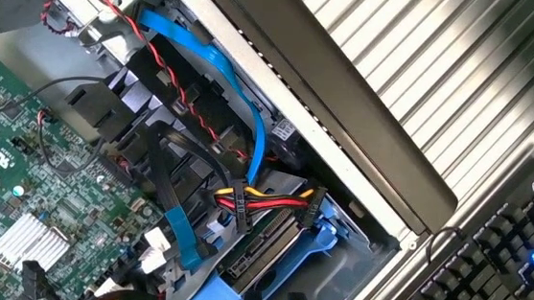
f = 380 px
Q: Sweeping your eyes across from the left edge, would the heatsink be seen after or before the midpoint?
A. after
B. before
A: B.
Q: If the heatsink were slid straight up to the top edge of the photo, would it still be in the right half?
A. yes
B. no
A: B.
